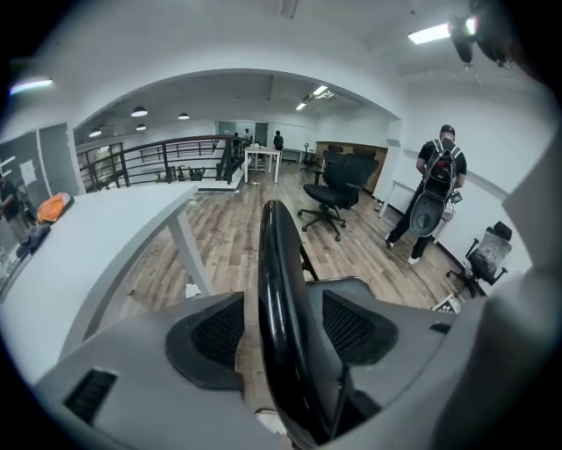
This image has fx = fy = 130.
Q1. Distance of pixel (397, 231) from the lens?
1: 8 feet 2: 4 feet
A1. 2

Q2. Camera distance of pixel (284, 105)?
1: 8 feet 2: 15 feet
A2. 2

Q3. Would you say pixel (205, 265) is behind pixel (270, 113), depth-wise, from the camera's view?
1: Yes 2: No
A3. 2

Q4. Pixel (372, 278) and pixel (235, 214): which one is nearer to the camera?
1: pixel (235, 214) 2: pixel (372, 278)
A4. 2

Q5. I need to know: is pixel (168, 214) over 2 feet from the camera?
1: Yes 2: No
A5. 2

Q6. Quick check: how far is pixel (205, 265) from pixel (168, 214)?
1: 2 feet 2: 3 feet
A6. 2

